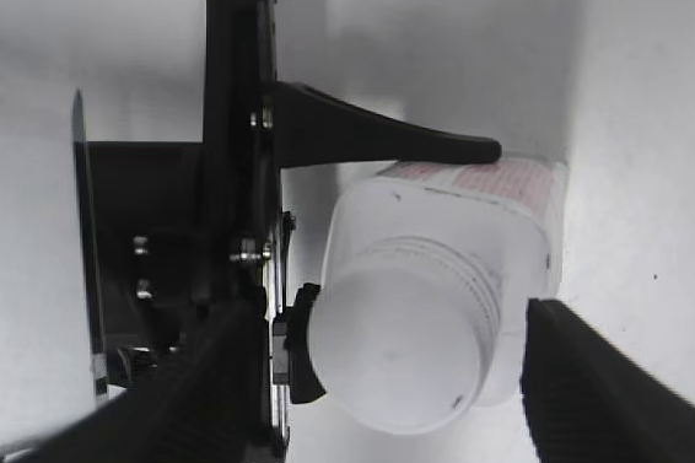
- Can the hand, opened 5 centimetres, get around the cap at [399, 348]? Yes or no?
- yes
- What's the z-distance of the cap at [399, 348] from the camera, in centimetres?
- 12.3 centimetres
